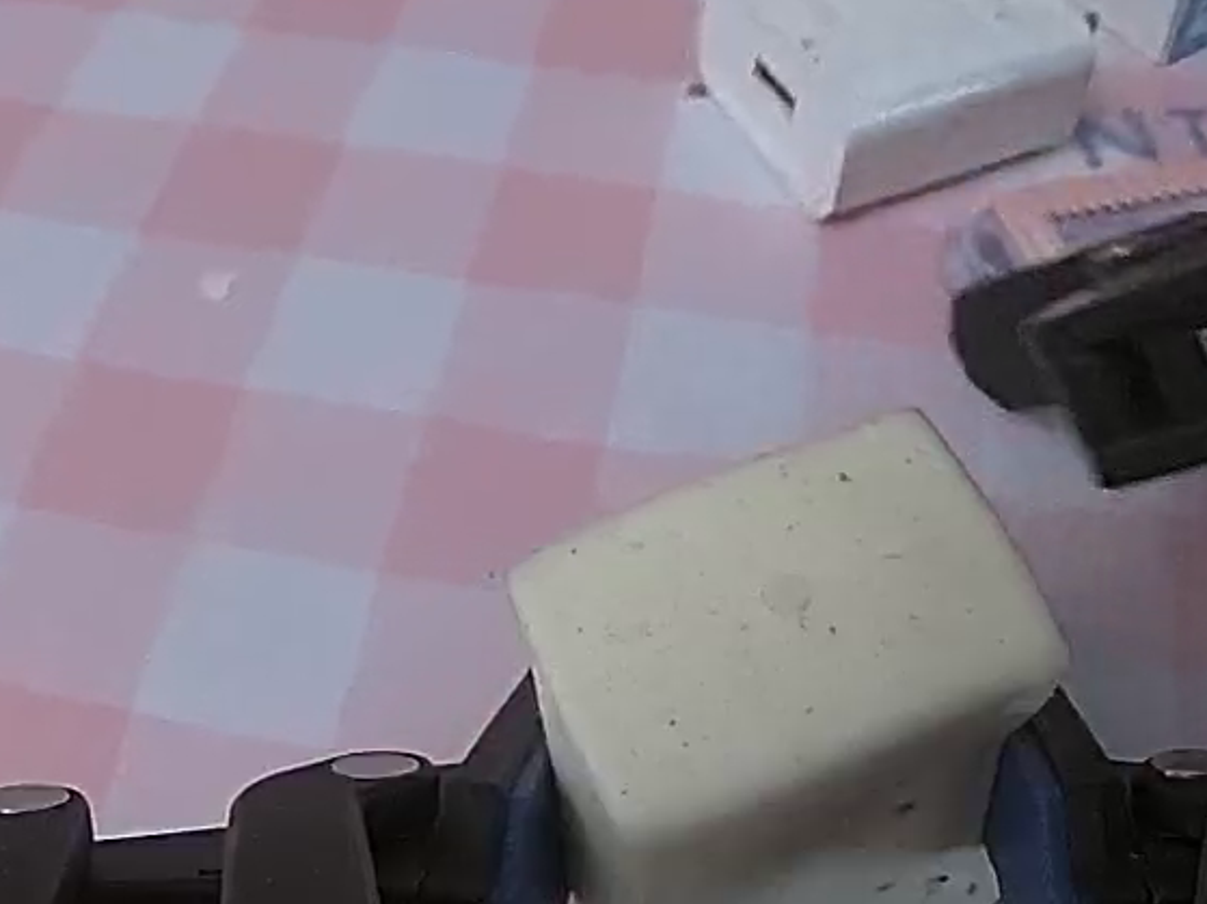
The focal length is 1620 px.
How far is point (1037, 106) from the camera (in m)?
0.263
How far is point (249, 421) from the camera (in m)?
0.218
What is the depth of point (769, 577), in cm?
12.3
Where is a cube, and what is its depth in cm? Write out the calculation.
Pixel: (784, 717)
Opposite edges: (571, 829), (1045, 604)
Apparent size = √((1045 − 571)² + (829 − 604)²) = 525 px
Actual size ≈ 4.0 cm
Distance from the camera = focal length × actual size / apparent size = 1620 × 4.0 / 525 = 12.3 cm
